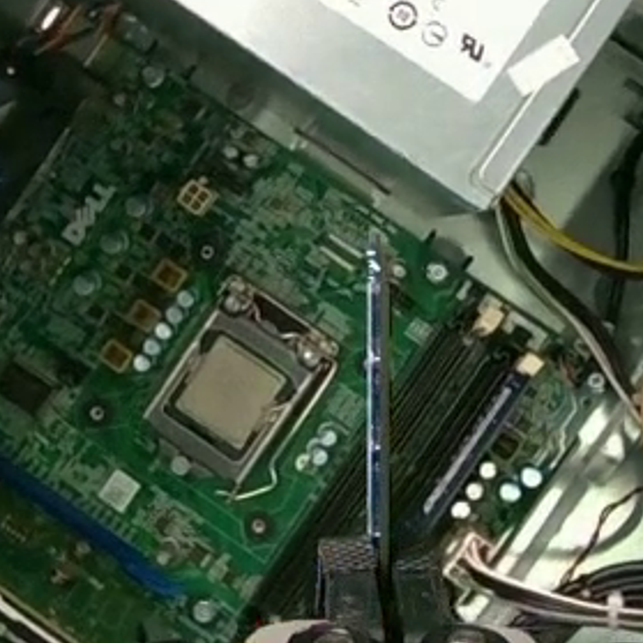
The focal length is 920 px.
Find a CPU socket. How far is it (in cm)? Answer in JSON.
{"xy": [254, 369], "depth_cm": 34.2}
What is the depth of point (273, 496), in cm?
34.6
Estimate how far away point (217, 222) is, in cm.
34.8
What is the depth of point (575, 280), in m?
0.35
